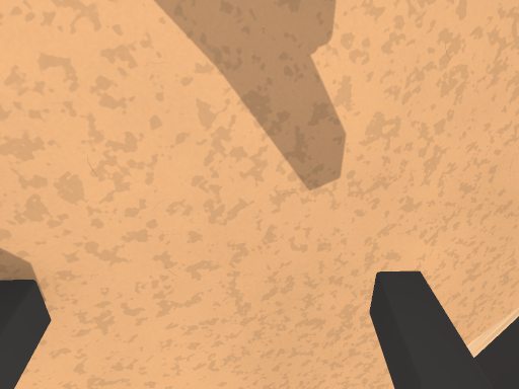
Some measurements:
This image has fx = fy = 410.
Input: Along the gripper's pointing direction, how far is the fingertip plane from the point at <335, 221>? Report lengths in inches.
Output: 1 inch forward.
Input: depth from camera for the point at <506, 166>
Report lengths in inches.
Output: Its depth is about 5 inches.
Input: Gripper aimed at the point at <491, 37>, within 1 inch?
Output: no
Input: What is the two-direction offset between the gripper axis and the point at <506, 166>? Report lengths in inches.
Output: That's 3 inches right and 0 inches up.
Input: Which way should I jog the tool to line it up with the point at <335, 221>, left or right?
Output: Right, no doubt.
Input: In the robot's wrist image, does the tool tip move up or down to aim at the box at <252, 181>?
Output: Up in the wrist-cam view.
